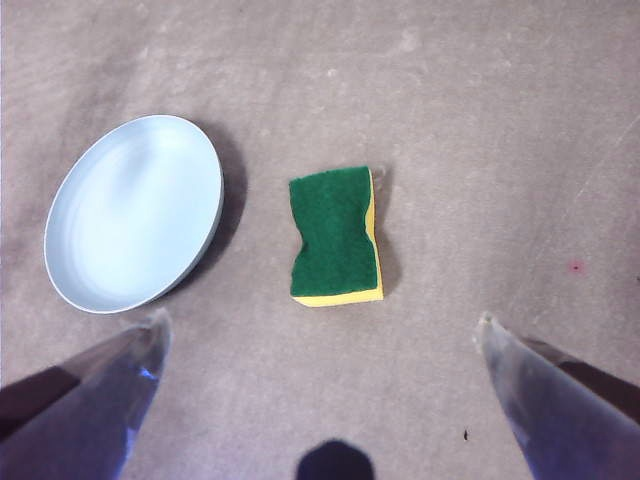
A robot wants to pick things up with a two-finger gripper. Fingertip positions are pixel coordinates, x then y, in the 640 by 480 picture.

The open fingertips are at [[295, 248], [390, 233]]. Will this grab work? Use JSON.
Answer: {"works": true}

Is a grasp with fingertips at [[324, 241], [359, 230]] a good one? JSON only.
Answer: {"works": false, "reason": "too_narrow"}

